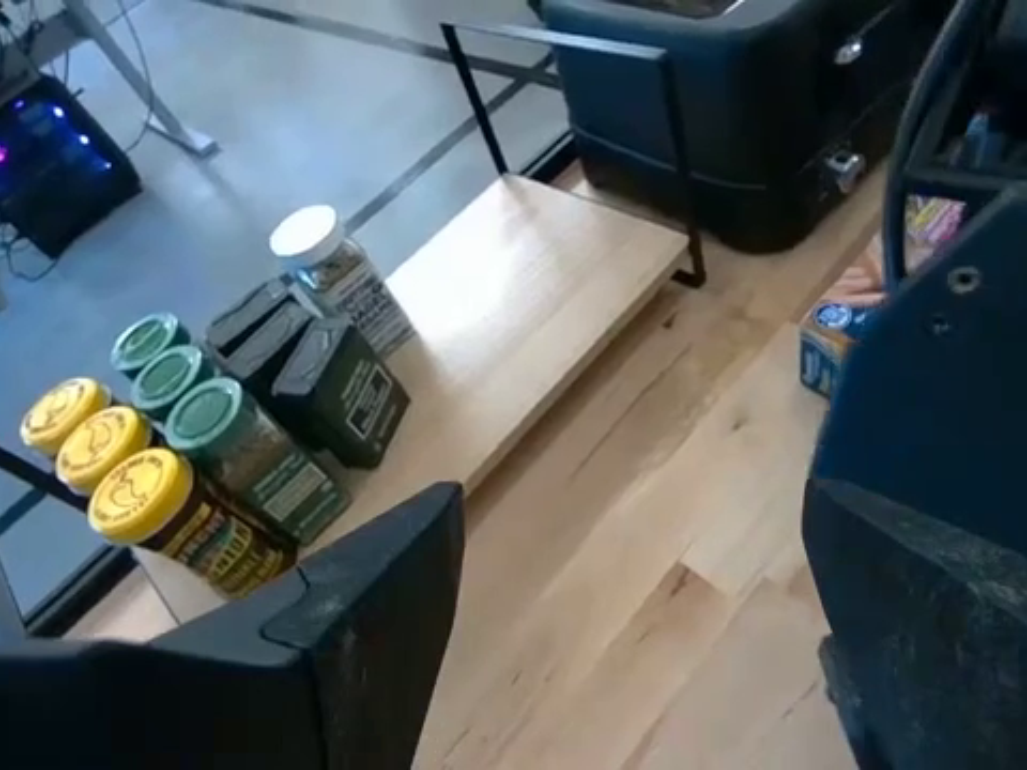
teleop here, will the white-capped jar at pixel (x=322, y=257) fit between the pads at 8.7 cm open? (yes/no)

yes

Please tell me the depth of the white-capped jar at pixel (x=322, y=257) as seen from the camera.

roughly 42.7 cm

